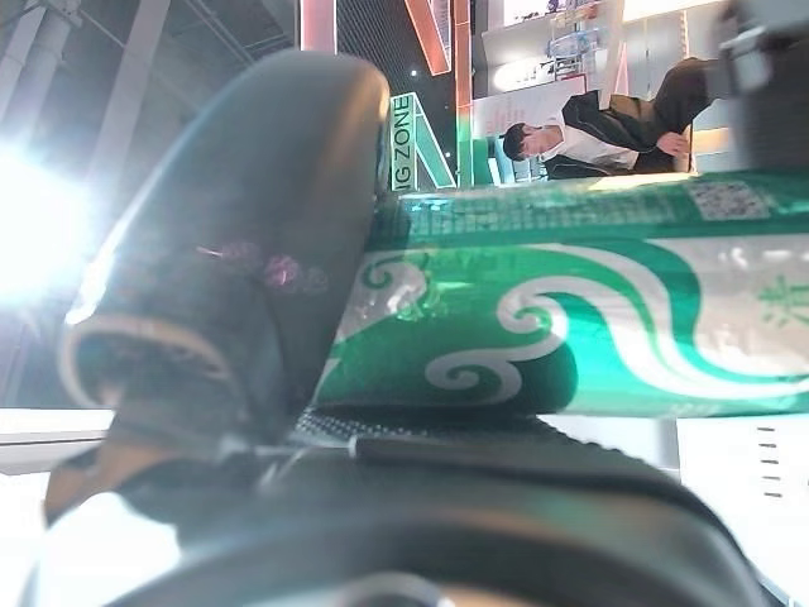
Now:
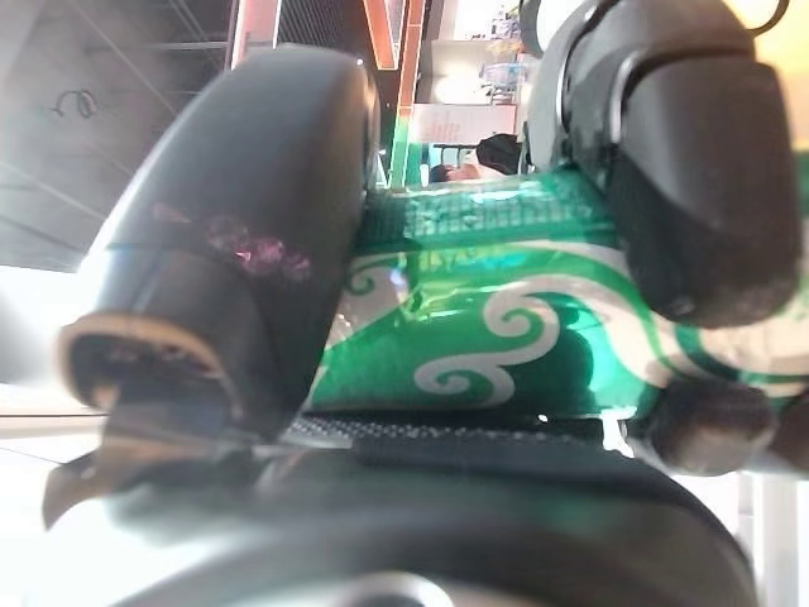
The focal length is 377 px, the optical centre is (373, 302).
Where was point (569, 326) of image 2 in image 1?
moved
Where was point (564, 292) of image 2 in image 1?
moved
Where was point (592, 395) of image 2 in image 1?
moved
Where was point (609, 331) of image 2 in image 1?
moved
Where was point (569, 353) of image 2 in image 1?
moved
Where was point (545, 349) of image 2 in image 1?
moved
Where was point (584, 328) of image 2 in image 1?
moved
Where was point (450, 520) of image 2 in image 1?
moved
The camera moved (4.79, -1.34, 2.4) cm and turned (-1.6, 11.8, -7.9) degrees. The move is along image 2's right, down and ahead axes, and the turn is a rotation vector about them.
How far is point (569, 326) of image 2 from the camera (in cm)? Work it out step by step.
Match in image 1: it moved, so can't triangulate
Estimated depth ≈ 7.2 cm
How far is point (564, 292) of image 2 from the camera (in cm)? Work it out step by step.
Match in image 1: it moved, so can't triangulate
Estimated depth ≈ 7.1 cm
